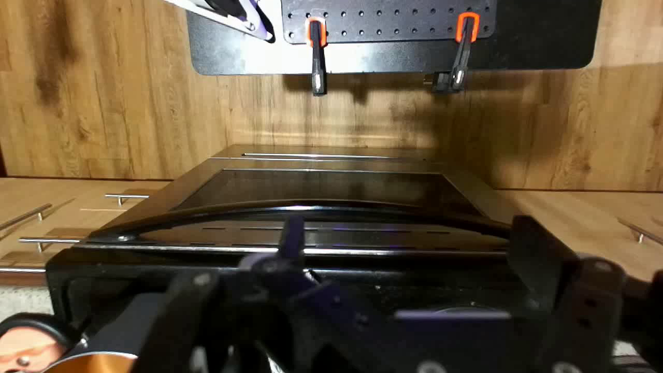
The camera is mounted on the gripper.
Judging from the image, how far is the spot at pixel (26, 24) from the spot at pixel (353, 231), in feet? 4.8
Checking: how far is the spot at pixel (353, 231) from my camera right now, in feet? 2.0
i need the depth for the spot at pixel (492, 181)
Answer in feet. 4.6
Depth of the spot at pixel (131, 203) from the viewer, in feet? 3.6
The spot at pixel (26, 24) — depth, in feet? 4.3
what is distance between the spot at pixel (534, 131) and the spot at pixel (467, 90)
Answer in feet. 0.9
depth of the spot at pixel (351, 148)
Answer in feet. 4.5
